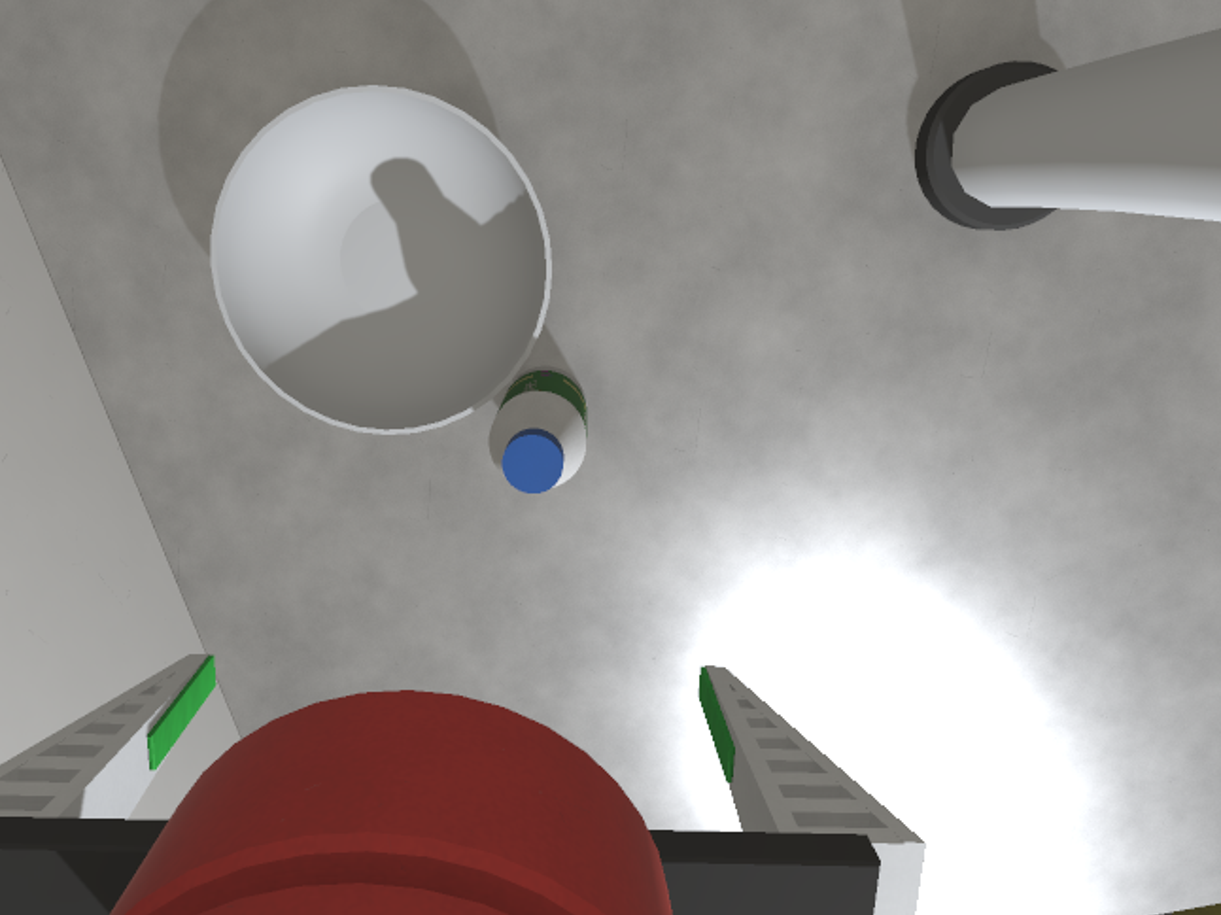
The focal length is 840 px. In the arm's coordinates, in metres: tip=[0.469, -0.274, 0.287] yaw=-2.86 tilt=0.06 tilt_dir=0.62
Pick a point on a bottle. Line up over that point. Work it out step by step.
Bottle: pixel (539, 430)
Spot straight below the gripper: (546, 363)
Error right in the picture ≈ 0.002 m
Error up in the picture ≈ -0.013 m
Picture right, in the arm's axes = (cos(yaw), sin(yaw)) = (cos(-2.86), sin(-2.86)) = (-0.961, -0.278)
Picture up, in the arm's axes = (-sin(yaw), cos(yaw)) = (0.278, -0.961)
Move = error right × picture right + error up × picture up = 0.002 × (-0.961, -0.278) + (-0.013) × (0.278, -0.961) = (-0.006, 0.012) m
New position = tip + move = (0.469, -0.274) + (-0.006, 0.012) = (0.463, -0.262) m
Distance to move = √((-0.006)² + 0.012²) = 0.013 m
Lined up before the move (within 0.02 m)? 0.013 < 0.02, so yes
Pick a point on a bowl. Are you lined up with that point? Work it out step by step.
Bowl: pixel (380, 259)
Spot straight below the gripper: (546, 363)
Error right in the picture ≈ -0.102 m
Error up in the picture ≈ 0.061 m
Picture right, in the arm's axes = (cos(yaw), sin(yaw)) = (cos(-2.86), sin(-2.86)) = (-0.961, -0.278)
Picture up, in the arm's axes = (-sin(yaw), cos(yaw)) = (0.278, -0.961)
Move = error right × picture right + error up × picture up = -0.102 × (-0.961, -0.278) + 0.061 × (0.278, -0.961) = (0.115, -0.030) m
New position = tip + move = (0.469, -0.274) + (0.115, -0.030) = (0.584, -0.304) m
Distance to move = √(0.115² + (-0.030)²) = 0.119 m
Lined up (within 0.02 m)? 0.119 ≥ 0.02, so no
